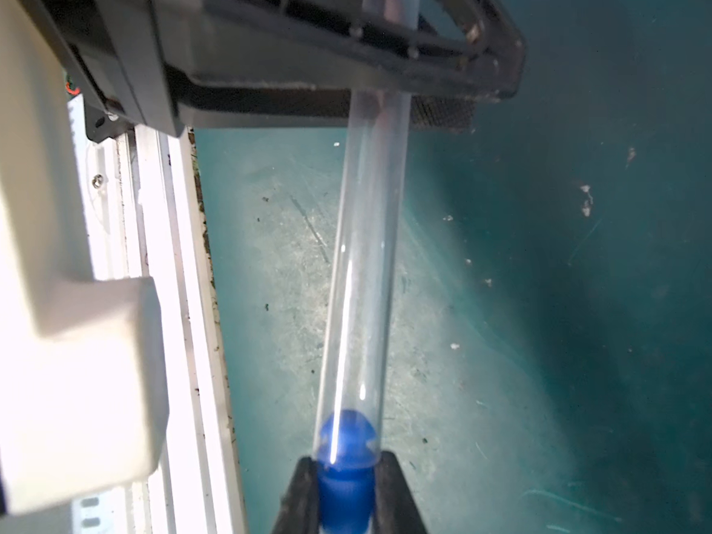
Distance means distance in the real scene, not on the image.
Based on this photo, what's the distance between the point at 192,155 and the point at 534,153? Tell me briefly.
Roughly 21.2 cm.
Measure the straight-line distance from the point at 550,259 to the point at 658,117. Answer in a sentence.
It comes to 6.8 cm.
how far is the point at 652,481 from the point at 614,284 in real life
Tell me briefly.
6.9 cm
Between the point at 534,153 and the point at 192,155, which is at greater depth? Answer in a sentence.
I think the point at 192,155.
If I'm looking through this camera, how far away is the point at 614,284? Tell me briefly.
17.1 cm or so.
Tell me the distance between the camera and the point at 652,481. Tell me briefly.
About 16.0 cm from the camera.
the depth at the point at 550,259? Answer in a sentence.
I'd say 18.1 cm.
